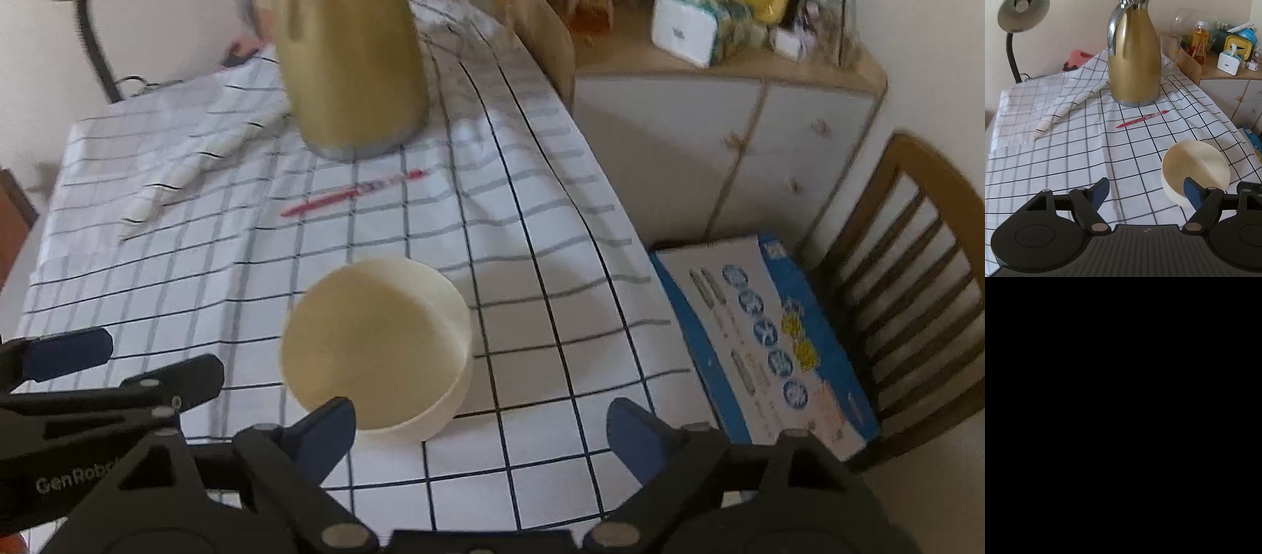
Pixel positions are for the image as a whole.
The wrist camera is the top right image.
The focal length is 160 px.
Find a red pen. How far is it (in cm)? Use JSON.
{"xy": [1134, 121], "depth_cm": 38.1}
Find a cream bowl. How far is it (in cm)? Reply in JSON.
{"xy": [1194, 168], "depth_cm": 27.7}
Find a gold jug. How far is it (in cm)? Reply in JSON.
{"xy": [1134, 57], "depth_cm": 32.7}
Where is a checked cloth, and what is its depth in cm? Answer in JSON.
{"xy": [1063, 153], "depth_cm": 31.7}
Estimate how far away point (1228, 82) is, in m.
0.562
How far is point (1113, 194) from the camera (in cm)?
26.6
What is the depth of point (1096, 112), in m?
0.402
